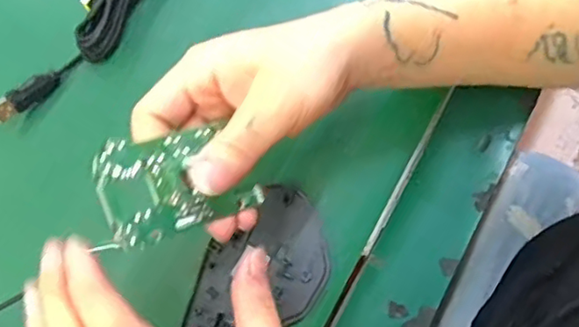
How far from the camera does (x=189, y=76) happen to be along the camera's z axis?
291mm

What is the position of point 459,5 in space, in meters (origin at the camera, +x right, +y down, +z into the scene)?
(0.091, -0.084, 0.320)

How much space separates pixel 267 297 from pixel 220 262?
8.7 centimetres

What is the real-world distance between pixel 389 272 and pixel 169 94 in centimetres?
17.1

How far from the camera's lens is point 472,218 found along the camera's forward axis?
0.37 metres

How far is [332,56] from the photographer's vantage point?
29.8cm

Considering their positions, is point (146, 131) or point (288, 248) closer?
point (146, 131)

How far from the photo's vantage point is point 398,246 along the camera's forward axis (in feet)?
1.20

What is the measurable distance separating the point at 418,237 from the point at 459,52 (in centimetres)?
11.5

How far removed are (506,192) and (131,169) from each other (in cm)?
38.7

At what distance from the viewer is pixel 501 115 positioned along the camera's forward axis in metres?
0.39

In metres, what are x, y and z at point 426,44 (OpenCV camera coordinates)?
(0.074, -0.064, 0.324)

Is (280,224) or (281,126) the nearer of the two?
(281,126)

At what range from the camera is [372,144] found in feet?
1.33

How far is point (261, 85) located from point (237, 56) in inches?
0.79

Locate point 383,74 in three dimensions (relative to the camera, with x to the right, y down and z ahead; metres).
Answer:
(0.052, -0.049, 0.330)

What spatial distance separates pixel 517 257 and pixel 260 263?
0.30 m

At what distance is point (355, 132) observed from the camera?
0.41 meters

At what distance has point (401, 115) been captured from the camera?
1.350ft

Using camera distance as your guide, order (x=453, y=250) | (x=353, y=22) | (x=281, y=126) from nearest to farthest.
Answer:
(x=281, y=126)
(x=353, y=22)
(x=453, y=250)

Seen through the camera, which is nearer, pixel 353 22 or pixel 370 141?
pixel 353 22

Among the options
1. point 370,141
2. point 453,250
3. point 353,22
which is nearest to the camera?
point 353,22

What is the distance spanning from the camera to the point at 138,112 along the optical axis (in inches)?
11.31
